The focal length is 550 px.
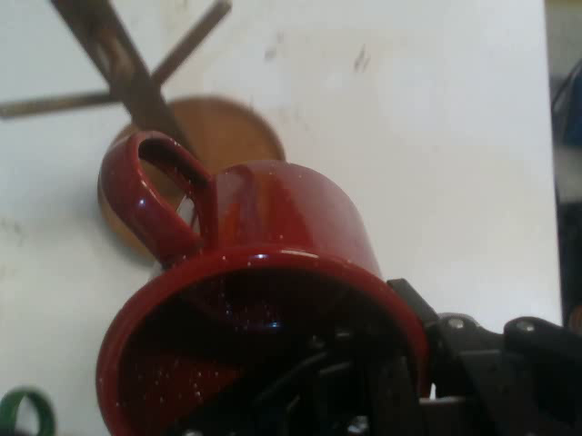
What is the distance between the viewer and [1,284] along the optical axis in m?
0.43

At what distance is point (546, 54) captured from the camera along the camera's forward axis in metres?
0.47

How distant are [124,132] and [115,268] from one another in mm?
110

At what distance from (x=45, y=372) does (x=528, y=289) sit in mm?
357

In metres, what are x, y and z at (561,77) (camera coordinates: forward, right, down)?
(1.349, 0.655, -0.341)

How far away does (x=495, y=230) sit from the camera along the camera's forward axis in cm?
41.6

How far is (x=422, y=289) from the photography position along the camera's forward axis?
40.4 centimetres

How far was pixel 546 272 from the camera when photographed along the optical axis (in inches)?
15.86

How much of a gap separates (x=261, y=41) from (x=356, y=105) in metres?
0.11

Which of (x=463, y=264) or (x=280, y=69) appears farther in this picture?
(x=280, y=69)

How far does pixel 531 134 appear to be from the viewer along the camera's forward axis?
1.449 ft

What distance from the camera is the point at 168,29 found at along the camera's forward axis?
50.7 centimetres

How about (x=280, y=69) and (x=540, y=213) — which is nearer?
(x=540, y=213)

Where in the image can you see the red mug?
[273,273]

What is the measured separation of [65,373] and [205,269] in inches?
13.13

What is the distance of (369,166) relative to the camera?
442mm

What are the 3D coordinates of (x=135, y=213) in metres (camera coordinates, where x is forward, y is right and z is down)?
(0.129, -0.036, -0.001)
